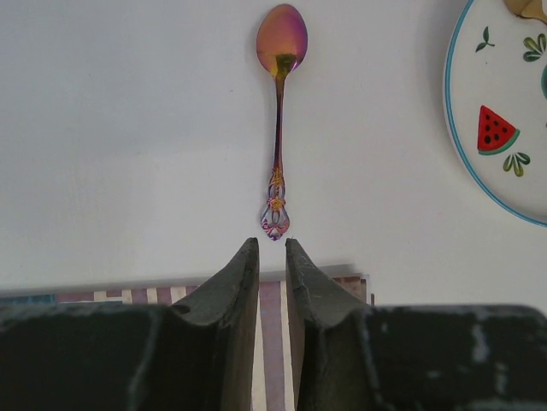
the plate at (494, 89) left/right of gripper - right
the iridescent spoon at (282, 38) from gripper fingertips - 14.8cm
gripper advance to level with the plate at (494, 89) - 13.9cm
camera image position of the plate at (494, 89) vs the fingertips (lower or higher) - higher
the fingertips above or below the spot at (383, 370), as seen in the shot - above
